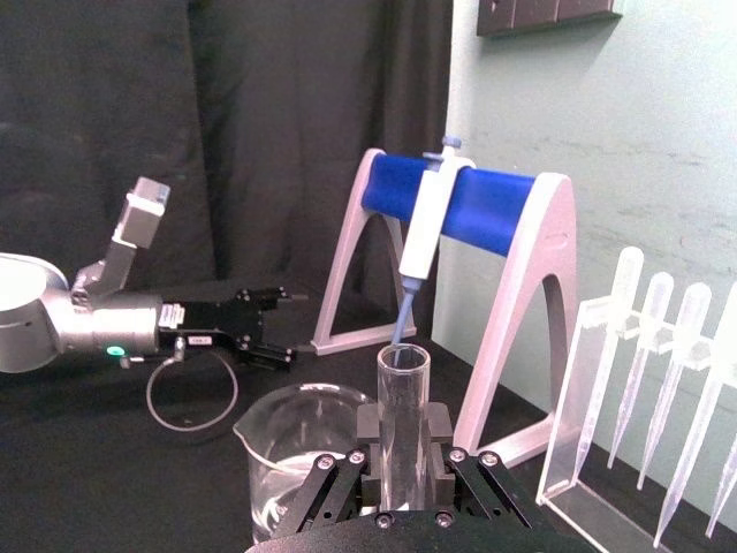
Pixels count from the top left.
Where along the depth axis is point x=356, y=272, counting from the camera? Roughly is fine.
100 centimetres
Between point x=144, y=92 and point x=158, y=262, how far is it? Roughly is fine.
28 centimetres
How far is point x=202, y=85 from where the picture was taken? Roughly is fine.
76 centimetres
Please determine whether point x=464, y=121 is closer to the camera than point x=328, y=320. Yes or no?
No
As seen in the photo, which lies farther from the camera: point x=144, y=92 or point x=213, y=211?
Point x=213, y=211
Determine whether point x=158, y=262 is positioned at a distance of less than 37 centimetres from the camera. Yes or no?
No
